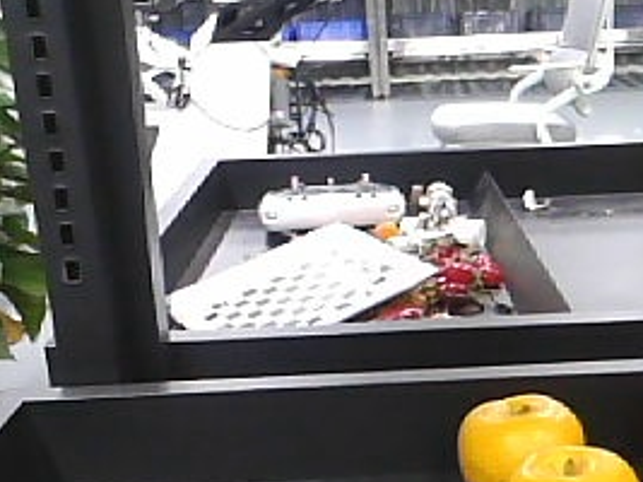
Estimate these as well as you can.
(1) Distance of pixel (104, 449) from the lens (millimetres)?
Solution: Depth: 806 millimetres.
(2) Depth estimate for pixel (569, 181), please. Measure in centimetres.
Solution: Maybe 152.2 centimetres.
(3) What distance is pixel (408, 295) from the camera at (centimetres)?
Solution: 107.8 centimetres, roughly.
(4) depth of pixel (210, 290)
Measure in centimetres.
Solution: I'd say 116.5 centimetres.
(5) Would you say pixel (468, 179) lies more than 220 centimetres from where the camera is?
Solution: No
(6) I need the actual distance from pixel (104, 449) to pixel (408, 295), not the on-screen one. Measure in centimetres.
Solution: Roughly 36.1 centimetres.
